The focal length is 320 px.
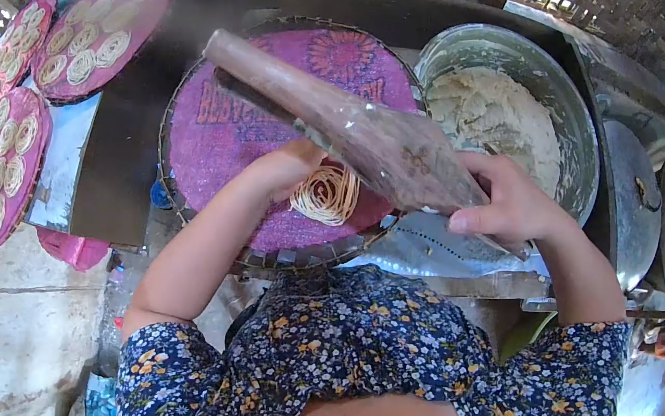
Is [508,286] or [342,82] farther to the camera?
[508,286]

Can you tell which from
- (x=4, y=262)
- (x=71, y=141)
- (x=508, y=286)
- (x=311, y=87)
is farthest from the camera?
(x=4, y=262)

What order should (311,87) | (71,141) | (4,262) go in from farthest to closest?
(4,262)
(71,141)
(311,87)

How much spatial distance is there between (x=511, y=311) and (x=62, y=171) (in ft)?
5.146

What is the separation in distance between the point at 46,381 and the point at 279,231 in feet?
4.550

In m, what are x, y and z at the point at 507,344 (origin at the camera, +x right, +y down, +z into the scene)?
(0.816, 0.604, 1.185)

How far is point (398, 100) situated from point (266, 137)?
0.627 feet

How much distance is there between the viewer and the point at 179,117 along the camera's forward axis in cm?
42.1

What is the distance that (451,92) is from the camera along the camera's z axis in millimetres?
597

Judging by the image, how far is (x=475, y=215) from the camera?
0.752 ft

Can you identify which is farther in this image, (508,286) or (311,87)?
(508,286)

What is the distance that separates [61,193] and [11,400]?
43.96 inches

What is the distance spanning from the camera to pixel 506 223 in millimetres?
228

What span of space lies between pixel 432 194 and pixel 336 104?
96 mm

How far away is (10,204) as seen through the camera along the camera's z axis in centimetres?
35.5

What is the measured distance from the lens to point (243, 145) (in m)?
0.420

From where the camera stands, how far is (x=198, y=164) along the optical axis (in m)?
0.410

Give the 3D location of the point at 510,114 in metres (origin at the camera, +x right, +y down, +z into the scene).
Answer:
(0.362, -0.172, 0.543)

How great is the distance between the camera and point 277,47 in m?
0.447

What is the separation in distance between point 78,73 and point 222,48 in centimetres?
45.2

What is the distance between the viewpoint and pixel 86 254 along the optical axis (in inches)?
23.32

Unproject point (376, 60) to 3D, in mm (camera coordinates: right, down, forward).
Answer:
(73, -215, 436)
